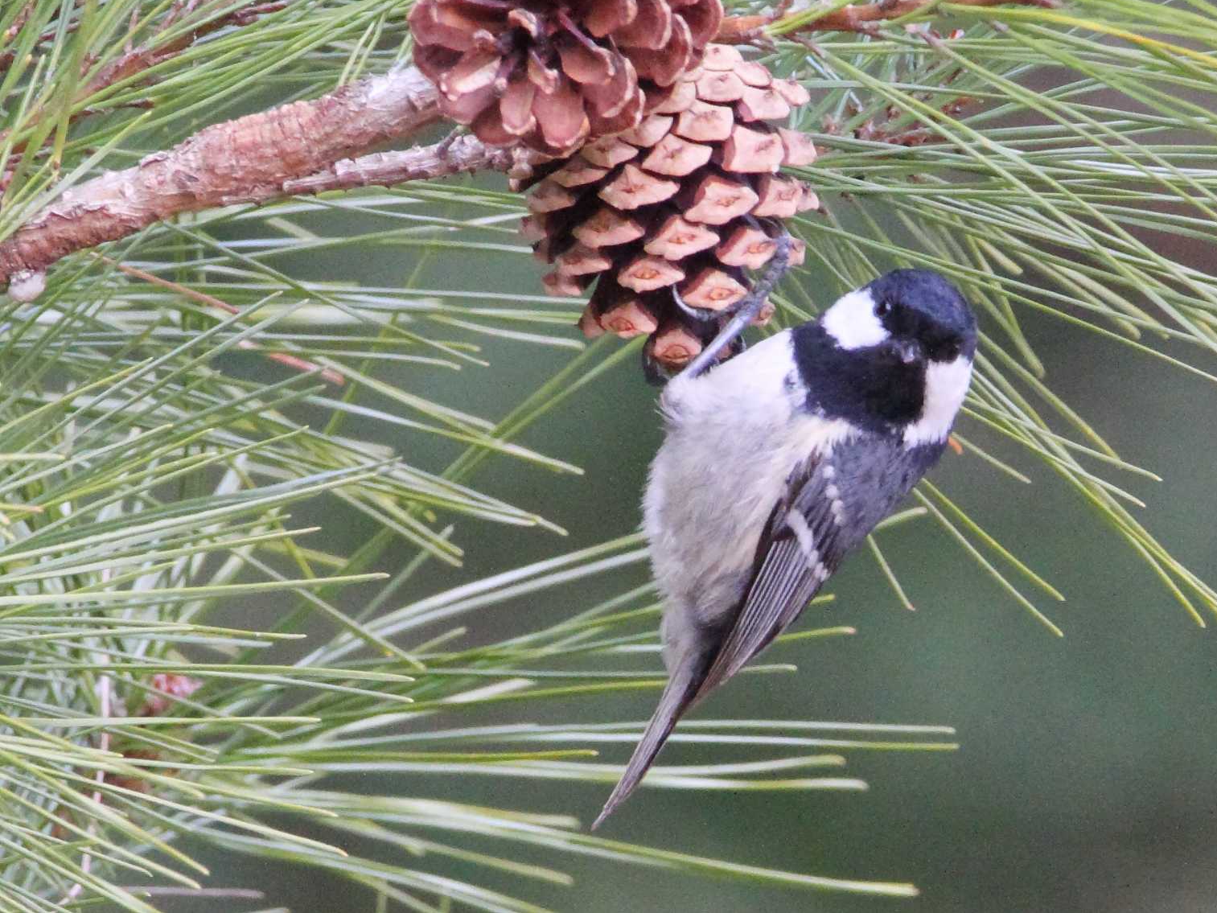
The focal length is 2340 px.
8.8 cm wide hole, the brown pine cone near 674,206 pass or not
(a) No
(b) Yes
b

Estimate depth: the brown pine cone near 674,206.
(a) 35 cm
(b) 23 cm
a

